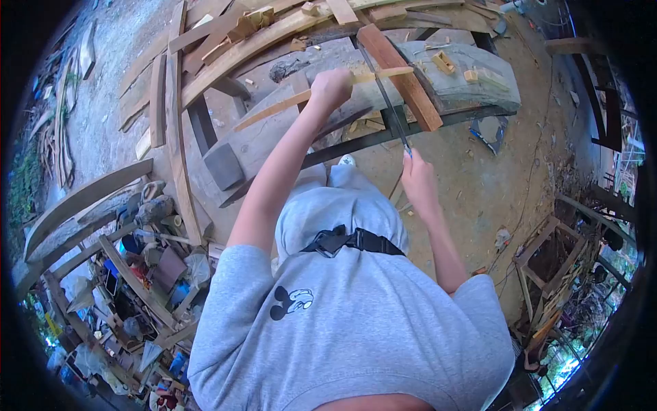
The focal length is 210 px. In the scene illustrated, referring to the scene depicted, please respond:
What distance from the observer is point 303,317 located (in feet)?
0.615

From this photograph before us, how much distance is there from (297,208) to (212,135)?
39.0 cm

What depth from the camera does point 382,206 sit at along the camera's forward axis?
43.5 centimetres

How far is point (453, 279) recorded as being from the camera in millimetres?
330

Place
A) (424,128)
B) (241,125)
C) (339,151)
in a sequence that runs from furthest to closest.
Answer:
(339,151) > (424,128) > (241,125)

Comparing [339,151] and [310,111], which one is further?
[339,151]

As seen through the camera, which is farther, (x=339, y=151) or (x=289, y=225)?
(x=339, y=151)

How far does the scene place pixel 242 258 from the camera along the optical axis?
0.218 meters

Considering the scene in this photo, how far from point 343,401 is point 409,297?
0.439 feet

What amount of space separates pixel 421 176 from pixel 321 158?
1.002ft

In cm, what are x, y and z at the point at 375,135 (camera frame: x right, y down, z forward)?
(12.8, -21.1, 54.2)

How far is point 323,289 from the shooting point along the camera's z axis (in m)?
0.222

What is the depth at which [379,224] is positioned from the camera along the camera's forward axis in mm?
380

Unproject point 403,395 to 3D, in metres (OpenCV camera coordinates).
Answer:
(0.062, 0.151, 0.116)

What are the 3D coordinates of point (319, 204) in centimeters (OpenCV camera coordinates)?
(-2.0, -1.7, 41.8)

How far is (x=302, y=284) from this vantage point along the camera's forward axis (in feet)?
0.787

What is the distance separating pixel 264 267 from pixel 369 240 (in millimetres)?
181

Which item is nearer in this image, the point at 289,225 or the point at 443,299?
the point at 443,299

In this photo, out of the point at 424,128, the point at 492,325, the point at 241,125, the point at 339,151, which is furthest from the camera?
the point at 339,151

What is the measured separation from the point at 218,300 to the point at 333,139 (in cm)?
109.6

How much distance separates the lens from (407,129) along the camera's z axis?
522 millimetres

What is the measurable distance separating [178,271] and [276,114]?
1.298m

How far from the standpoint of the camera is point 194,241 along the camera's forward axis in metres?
0.534
